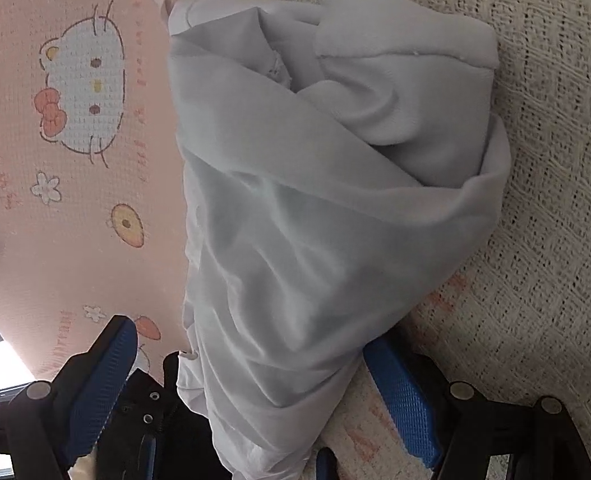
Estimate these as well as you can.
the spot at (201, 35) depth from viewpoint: 8.1 cm
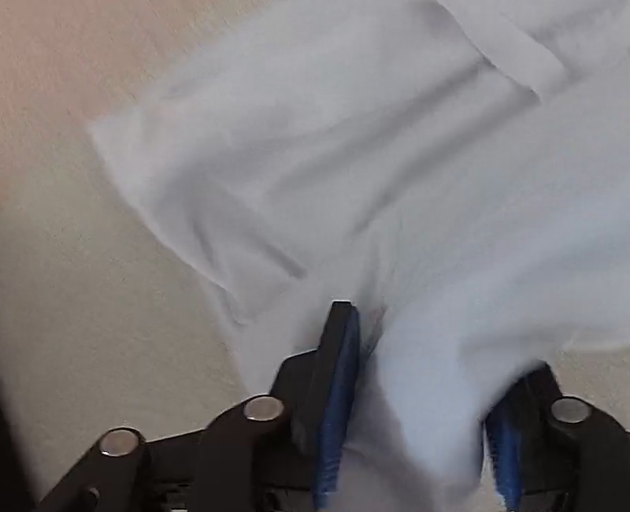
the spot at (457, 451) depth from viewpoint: 9.1 cm
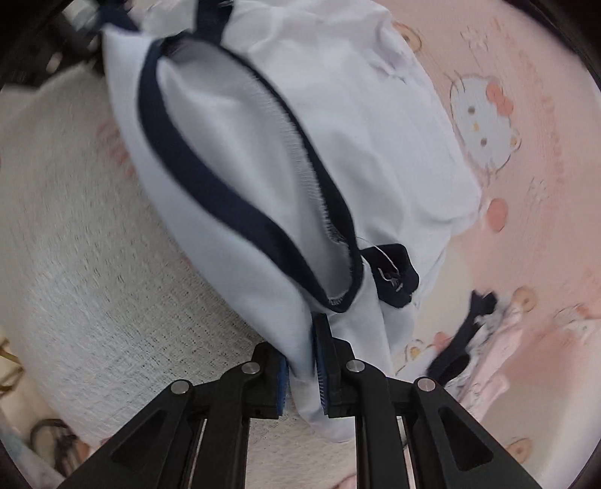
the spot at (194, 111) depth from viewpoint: 7.4 cm
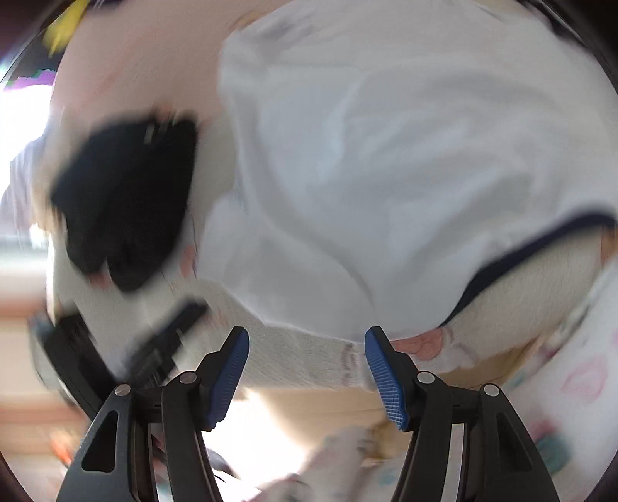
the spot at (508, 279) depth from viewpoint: 11.6 cm
